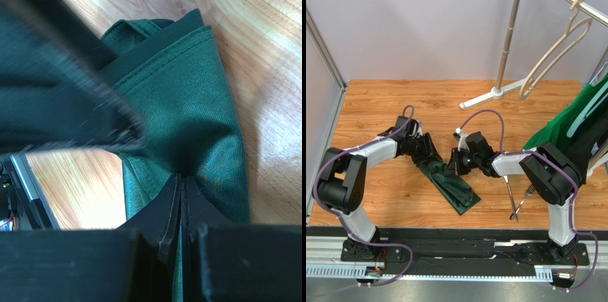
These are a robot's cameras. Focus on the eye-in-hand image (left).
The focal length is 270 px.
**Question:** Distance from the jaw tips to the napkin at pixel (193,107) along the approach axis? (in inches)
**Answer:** 0.5 in.

